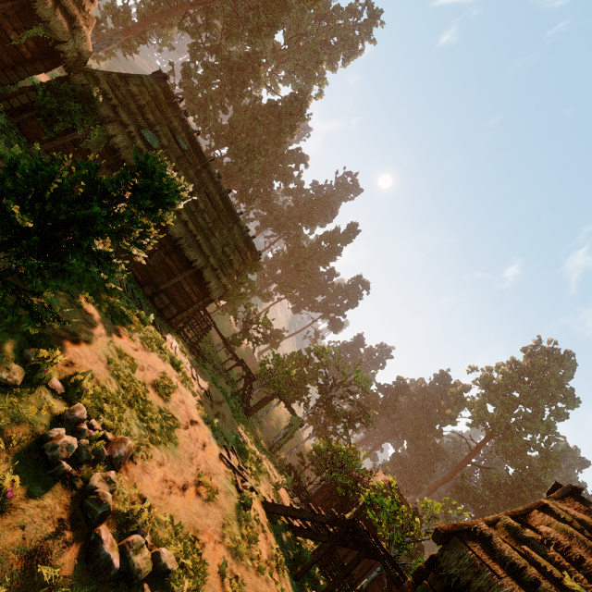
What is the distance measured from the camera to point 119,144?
14.2 meters

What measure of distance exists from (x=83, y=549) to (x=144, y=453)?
7.64ft

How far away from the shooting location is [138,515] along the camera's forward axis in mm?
4832

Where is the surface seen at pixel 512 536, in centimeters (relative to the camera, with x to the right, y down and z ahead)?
(470, 522, 642)

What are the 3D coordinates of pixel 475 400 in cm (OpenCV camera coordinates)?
(3364, 1963, 5534)

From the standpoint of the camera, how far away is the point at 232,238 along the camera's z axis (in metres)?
20.6

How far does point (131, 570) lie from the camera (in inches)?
162

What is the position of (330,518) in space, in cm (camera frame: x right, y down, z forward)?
(102, 653, 869)

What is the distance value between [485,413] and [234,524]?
55.7 metres

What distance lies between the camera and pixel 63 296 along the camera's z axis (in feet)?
23.8

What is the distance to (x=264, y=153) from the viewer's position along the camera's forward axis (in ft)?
152

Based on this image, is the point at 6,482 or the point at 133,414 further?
the point at 133,414

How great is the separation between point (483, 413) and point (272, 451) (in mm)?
41490

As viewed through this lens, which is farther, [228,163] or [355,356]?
[355,356]

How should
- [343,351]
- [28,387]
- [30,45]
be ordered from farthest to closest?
[343,351] → [30,45] → [28,387]

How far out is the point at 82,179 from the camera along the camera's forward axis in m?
3.53

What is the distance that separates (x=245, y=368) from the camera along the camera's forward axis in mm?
23156

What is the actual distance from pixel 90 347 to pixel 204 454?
430 centimetres

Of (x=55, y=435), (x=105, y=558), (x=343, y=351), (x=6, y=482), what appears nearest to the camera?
(x=6, y=482)

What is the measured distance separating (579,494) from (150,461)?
39.3 ft

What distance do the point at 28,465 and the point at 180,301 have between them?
550 inches

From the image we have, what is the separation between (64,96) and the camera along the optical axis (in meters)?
12.3

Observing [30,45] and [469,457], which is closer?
[30,45]
